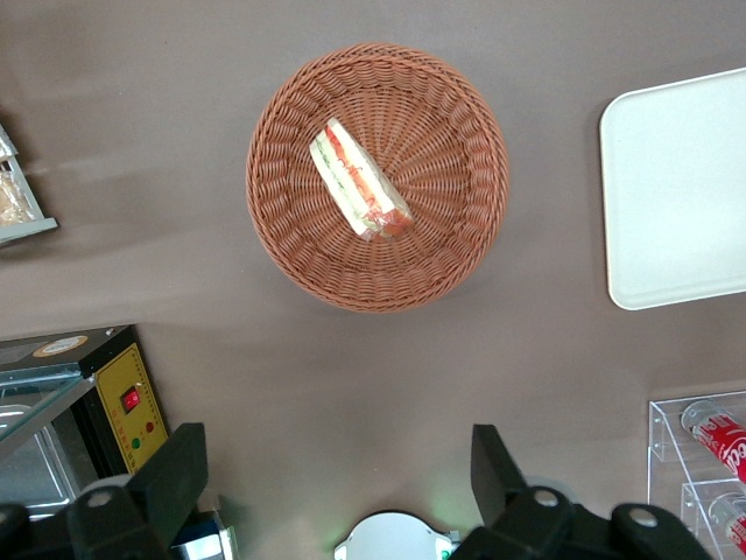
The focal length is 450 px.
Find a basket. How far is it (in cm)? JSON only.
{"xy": [413, 111], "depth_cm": 51.6}
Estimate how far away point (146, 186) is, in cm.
56.9
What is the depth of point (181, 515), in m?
0.130
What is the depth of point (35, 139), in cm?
55.8
